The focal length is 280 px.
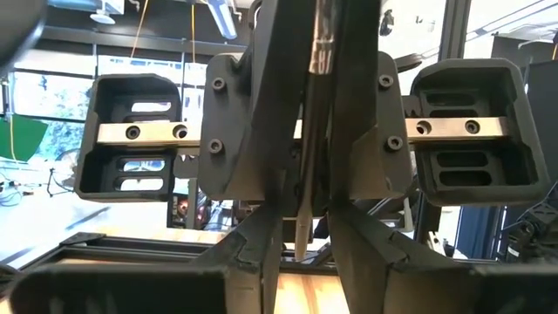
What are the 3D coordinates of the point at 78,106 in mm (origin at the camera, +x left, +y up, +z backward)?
(2762, 721, -3811)

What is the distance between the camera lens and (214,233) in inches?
28.56

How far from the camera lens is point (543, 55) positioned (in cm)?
344.0

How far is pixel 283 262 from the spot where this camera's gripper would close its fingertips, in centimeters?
50.3

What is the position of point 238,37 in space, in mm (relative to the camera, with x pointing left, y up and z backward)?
(588, 1702, -3910)

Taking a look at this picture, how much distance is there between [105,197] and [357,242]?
0.11 meters

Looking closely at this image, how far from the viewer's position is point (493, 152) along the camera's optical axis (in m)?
0.13

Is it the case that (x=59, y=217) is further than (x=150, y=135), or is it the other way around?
(x=59, y=217)

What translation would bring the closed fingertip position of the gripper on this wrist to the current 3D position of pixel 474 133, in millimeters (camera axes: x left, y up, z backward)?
(-77, 31, -16)

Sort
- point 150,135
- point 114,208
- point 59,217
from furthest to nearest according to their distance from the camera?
point 114,208 → point 59,217 → point 150,135

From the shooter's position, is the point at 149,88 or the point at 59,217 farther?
the point at 59,217

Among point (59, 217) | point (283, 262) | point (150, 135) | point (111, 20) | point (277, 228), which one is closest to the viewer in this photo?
point (277, 228)

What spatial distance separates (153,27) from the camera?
3.82 meters

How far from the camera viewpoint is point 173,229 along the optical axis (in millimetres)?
718

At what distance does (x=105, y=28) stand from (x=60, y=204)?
2364 mm

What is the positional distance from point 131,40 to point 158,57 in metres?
0.41

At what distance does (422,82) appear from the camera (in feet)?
0.44

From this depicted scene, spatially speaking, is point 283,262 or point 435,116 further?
point 283,262

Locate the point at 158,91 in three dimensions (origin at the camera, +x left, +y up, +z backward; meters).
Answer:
(0.058, 0.032, -0.133)

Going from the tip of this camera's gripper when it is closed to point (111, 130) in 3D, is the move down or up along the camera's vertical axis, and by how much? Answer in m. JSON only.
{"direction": "up", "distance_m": 0.032}

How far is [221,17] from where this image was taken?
353.0 cm

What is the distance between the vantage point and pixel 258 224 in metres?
0.08

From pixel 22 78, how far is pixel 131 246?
15.012ft

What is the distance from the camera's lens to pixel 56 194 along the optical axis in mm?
3425

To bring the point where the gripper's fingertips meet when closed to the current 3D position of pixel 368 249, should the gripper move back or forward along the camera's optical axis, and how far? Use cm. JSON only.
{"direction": "back", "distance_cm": 4.0}

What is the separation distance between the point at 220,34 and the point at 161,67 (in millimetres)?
927

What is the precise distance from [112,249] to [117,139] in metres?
0.57
